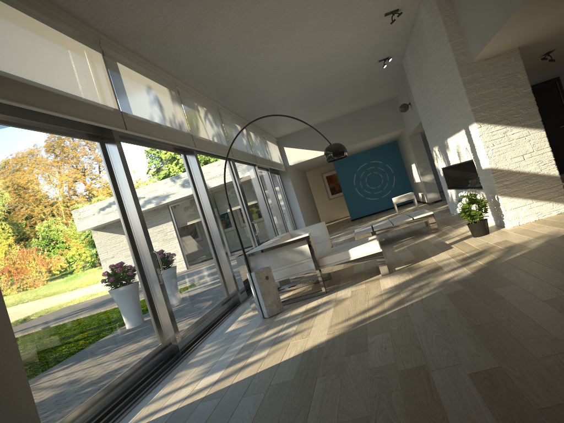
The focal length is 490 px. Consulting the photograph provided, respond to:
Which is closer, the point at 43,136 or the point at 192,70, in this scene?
the point at 43,136

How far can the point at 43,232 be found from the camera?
3.30 metres

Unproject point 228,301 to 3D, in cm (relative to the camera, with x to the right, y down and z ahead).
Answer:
(-67, 120, 613)

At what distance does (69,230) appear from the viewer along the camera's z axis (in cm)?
358

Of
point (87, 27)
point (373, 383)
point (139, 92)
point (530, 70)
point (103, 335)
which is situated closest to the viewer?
point (373, 383)

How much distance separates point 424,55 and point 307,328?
4.98 metres

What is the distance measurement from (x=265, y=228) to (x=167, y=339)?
194 inches

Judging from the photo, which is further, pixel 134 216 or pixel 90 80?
pixel 134 216

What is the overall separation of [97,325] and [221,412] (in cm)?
136

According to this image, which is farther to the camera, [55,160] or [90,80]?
[90,80]

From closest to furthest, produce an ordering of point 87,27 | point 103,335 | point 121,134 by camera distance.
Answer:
1. point 103,335
2. point 87,27
3. point 121,134

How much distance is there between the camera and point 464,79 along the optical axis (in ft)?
18.6

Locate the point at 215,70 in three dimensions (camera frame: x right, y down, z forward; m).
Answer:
(-0.90, -1.81, 6.53)

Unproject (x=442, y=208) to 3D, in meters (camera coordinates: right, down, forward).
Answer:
(3.60, 0.07, 10.94)

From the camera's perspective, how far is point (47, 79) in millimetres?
3448

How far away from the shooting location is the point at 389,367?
2.56 meters

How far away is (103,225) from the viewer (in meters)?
4.06

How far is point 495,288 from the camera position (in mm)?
3390

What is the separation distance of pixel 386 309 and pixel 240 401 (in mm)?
1475

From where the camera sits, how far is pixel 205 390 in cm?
316

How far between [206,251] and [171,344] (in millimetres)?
1710

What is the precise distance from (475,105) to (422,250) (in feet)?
5.99

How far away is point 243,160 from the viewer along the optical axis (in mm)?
8772
